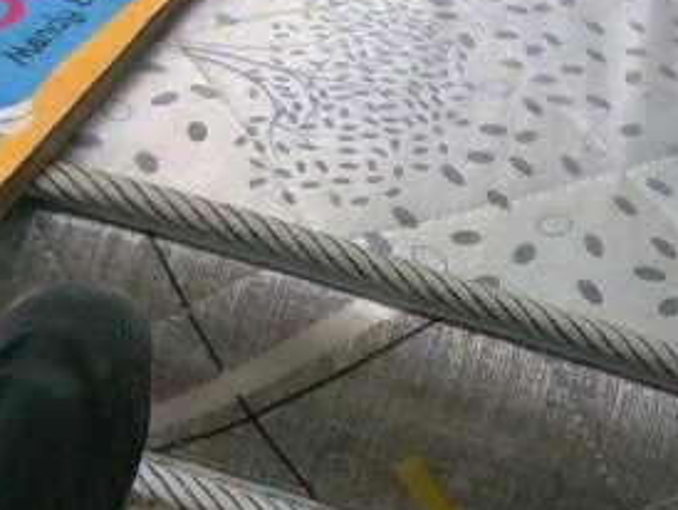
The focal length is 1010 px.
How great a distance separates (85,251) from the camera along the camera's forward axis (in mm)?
251

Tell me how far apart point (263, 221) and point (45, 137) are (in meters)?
0.06

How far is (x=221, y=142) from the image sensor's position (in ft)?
0.90

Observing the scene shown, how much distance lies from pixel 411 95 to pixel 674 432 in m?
0.12

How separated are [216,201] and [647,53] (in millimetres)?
167

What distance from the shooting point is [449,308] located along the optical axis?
0.808ft

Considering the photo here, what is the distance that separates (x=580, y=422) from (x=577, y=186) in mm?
75

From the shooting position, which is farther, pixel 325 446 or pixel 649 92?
pixel 649 92

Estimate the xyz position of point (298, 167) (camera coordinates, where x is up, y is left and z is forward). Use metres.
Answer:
(0.023, 0.011, 0.271)

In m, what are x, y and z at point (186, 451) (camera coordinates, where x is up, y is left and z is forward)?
(-0.052, 0.040, 0.264)

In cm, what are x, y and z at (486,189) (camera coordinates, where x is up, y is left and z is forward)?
(1.8, -4.1, 27.7)

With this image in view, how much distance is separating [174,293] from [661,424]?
4.87 inches

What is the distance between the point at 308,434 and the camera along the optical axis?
254 mm

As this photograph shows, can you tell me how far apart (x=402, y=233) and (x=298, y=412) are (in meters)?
0.05

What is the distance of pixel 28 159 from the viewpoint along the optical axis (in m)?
0.24

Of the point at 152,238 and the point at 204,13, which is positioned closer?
the point at 152,238

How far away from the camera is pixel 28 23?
11.04 inches

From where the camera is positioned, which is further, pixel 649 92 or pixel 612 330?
pixel 649 92

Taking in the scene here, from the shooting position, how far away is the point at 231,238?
25.1cm

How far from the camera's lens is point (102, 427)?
0.08m

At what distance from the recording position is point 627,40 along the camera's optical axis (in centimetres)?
34.1
